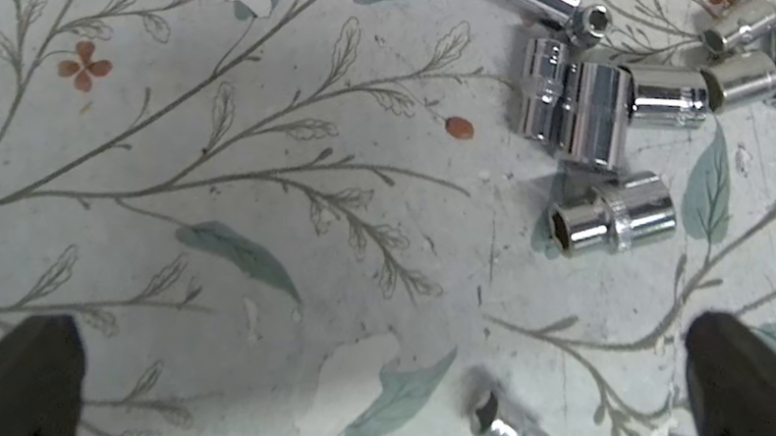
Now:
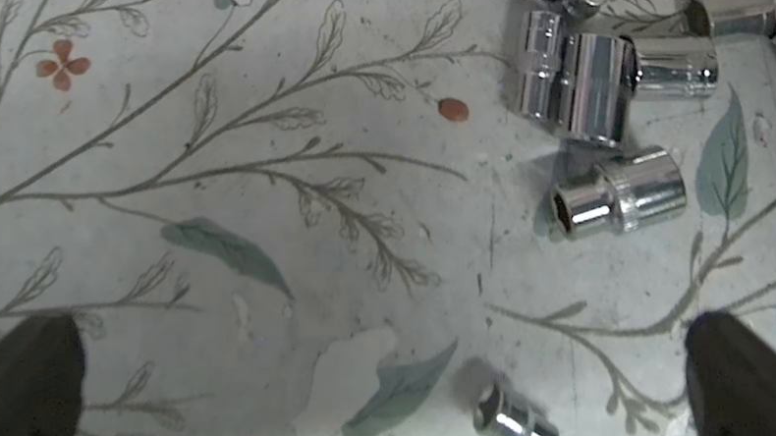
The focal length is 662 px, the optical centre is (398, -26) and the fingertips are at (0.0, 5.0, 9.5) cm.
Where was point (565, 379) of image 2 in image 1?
[556, 389]
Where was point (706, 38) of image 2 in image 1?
[698, 72]
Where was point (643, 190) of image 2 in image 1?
[637, 212]
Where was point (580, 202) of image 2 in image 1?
[578, 221]
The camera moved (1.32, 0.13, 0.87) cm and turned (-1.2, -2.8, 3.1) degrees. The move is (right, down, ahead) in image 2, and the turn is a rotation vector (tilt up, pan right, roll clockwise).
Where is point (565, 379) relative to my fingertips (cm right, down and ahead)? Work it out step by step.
In image 1: (556, 389)
Lens distortion: small
Corrected for the turn = (556, 389) rotated by (1.2, 2.8, -3.1) degrees = (610, 365)
Disparity in x = 610 - 565 = 45 px
Pixels from centre = 610 - 398 = 212 px
Depth = (focal length × move right - pixels from centre × move ahead) / disparity = (662 × 1.32 - 212 × 0.87) / 45 = (873.84 - 184.44) / 45 = 689.4 / 45 = 15.3 cm
Right of the camera ≈ 3.9 cm
Down from the camera ≈ 8.8 cm
Offset = (right, down, depth) - fingertips = (3.9, 8.8, 15.3) - (0.0, 5.0, 9.5) = (3.9, 3.8, 5.8) cm
Between the fingers? no
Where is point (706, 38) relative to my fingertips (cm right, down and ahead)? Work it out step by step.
In image 1: (698, 72)
Lens distortion: small
Corrected for the turn = (698, 72) rotated by (1.2, 2.8, -3.1) degrees = (742, 42)
Disparity in x = 742 - 706 = 36 px
Pixels from centre = 742 - 398 = 344 px
Depth = (focal length × move right - pixels from centre × move ahead) / disparity = (662 × 1.32 - 344 × 0.87) / 36 = (873.84 - 299.28) / 36 = 574.56 / 36 = 16.0 cm
Right of the camera = (x - centre x) × depth / focal length = (706 - 398) × 16.0 / 662 = 7.4 cm
Down from the camera = (y - centre y) × depth / focal length = (38 - (-26)) × 16.0 / 662 = 1.5 cm
Offset = (right, down, depth) - fingertips = (7.4, 1.5, 16.0) - (0.0, 5.0, 9.5) = (7.4, -3.5, 6.5) cm
Between the fingers? no
